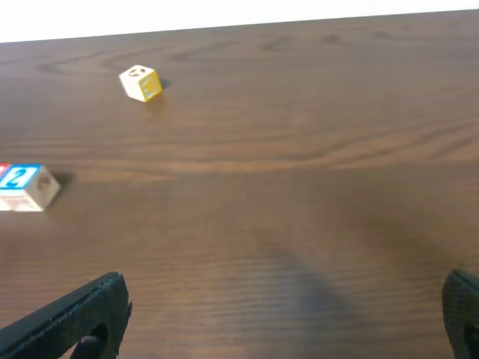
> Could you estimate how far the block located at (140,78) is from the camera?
Roughly 37.4 centimetres from the viewpoint.
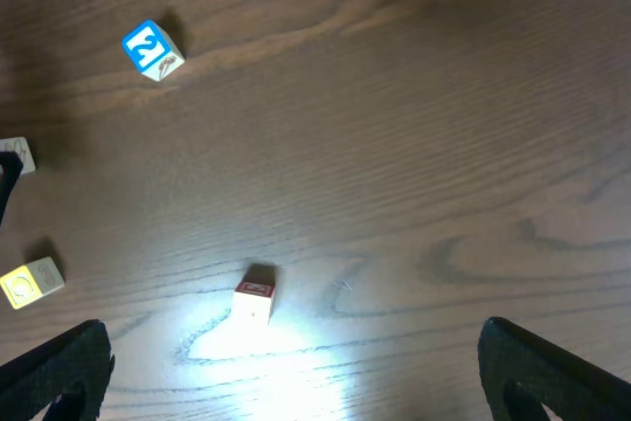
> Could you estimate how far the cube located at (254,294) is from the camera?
Roughly 30.0 centimetres from the viewpoint.
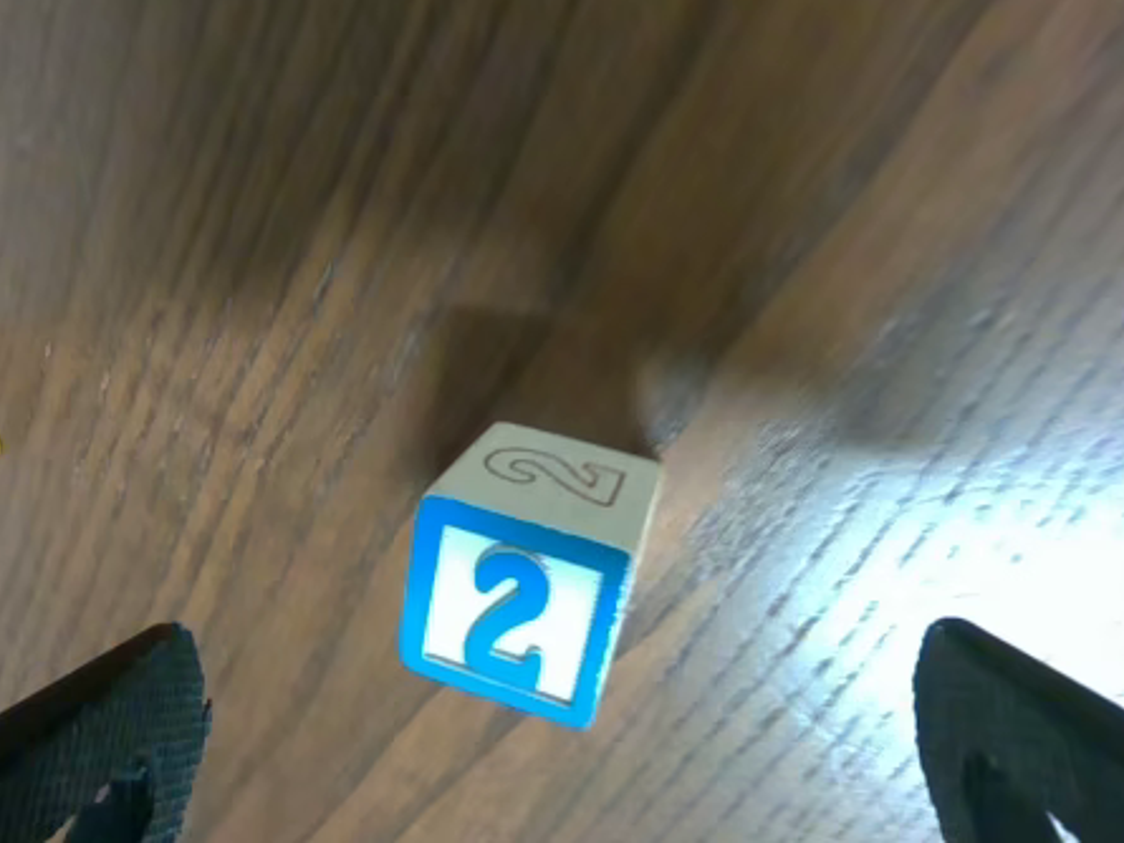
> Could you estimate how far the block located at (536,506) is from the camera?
Roughly 10.8 centimetres from the viewpoint.
